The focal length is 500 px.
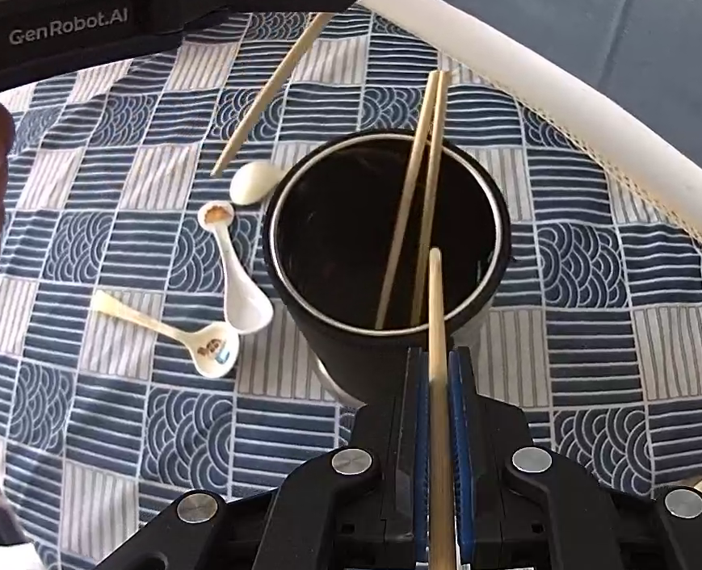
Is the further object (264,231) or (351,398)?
(351,398)

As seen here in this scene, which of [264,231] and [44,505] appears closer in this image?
[264,231]

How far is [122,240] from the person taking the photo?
41.3 centimetres

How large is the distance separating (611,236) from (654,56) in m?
0.165

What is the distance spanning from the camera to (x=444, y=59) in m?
0.464

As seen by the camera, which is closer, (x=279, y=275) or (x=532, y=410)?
(x=279, y=275)

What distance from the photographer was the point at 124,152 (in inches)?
17.98

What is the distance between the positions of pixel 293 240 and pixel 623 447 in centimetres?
26.4

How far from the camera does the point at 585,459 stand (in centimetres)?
30.1

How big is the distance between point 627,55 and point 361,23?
0.949 ft

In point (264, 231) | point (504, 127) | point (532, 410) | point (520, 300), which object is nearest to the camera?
point (264, 231)

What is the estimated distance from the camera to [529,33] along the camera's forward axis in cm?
43.5

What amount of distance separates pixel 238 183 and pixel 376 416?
13.80 inches

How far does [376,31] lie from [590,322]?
0.372 meters

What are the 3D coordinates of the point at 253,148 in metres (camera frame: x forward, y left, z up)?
(0.438, 0.092, 0.122)

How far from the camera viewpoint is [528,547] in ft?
0.213

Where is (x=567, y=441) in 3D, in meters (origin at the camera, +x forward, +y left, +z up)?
(0.308, -0.145, -0.111)

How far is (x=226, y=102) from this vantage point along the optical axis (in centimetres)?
46.9

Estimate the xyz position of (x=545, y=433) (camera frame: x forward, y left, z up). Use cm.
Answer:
(31.2, -13.0, -10.5)

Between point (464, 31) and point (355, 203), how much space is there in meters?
0.355

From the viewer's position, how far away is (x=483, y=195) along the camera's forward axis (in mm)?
213

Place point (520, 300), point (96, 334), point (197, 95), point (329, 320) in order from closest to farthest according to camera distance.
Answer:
point (329, 320) < point (520, 300) < point (96, 334) < point (197, 95)

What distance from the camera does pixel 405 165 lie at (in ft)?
0.769
